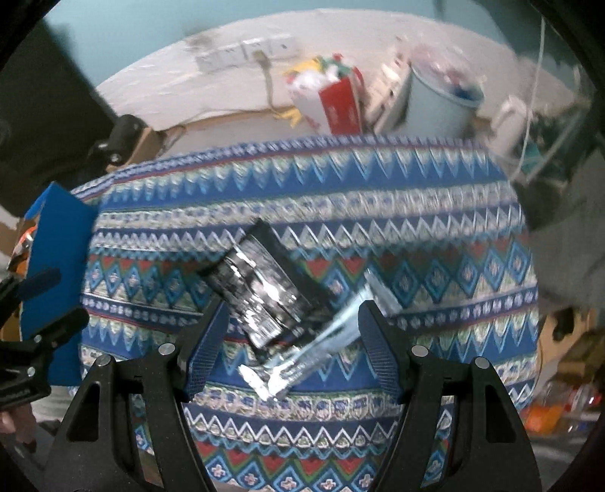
Query: The black snack packet seen at <265, 291> is how far from the camera (centimeters)? A rough figure will do.
Result: 20
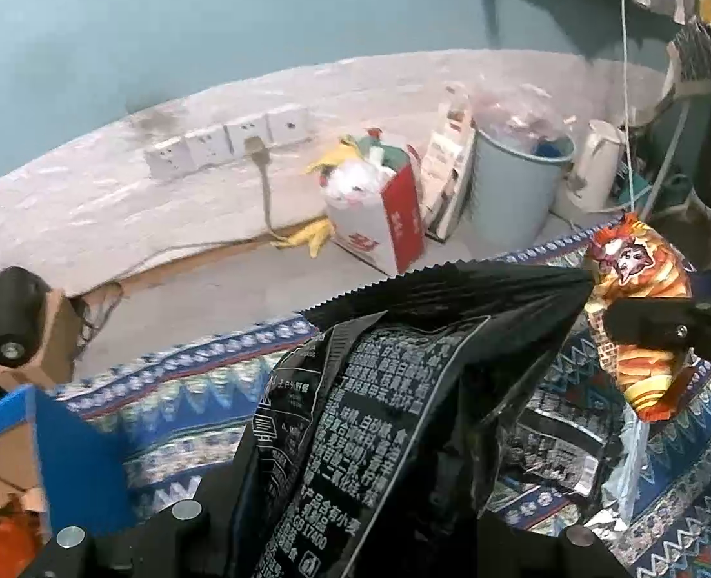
Query: The black packet seen at <390, 427> is how far from the camera (centimeters)? A rough figure will do.
Result: 7
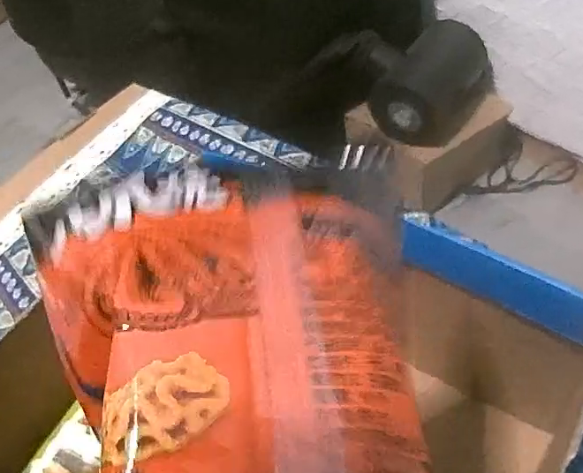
Query: The large orange snack bag seen at <248, 448> is how far from the camera (centimeters)? A rough figure will do.
Result: 7
